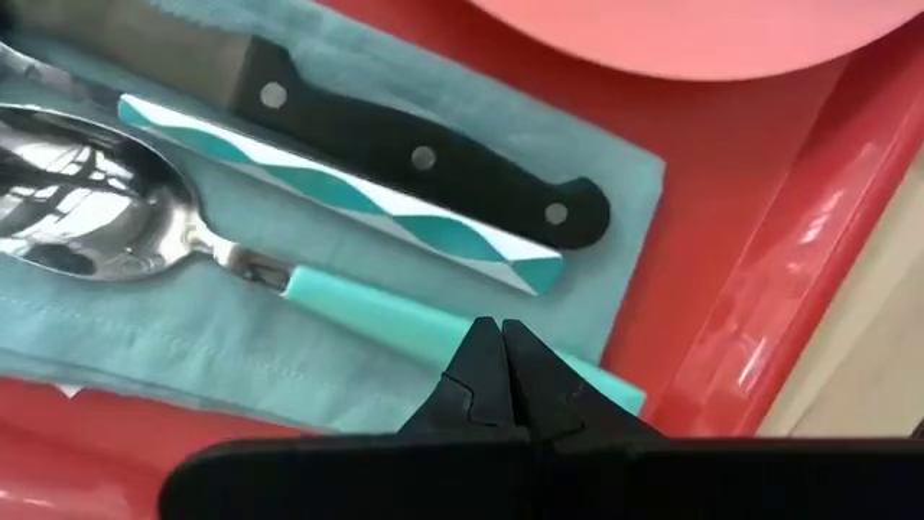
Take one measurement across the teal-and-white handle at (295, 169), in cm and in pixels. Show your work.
True span ≈ 12.1 cm
Edge pixels: (122, 97), (557, 278)
Span in pixels = sqrt((557 - 122)^2 + (278 - 97)^2) = 471 px
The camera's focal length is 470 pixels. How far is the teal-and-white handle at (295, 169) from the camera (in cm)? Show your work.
Distance from the camera = focal length * true span / span in pixels = 470 * 12.1 / 471 = 12.1 cm
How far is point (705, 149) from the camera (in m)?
0.15
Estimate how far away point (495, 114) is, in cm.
13.2
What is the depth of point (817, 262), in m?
0.14
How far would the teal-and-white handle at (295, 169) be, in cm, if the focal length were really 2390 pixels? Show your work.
Distance from the camera = focal length * true span / span in pixels = 2390 * 12.1 / 471 = 61.4 cm
